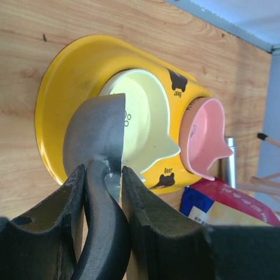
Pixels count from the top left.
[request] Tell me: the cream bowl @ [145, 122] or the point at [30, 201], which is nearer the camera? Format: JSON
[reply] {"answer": "point at [30, 201]"}
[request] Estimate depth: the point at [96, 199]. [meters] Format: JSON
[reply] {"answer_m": 0.109}
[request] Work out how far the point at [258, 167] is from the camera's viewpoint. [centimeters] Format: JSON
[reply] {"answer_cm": 85.8}
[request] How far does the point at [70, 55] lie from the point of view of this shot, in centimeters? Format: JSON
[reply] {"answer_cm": 27.2}
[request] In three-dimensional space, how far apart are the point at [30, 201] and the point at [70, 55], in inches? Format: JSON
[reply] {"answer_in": 6.5}
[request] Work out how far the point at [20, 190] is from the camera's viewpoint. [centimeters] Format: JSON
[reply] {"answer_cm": 25.2}
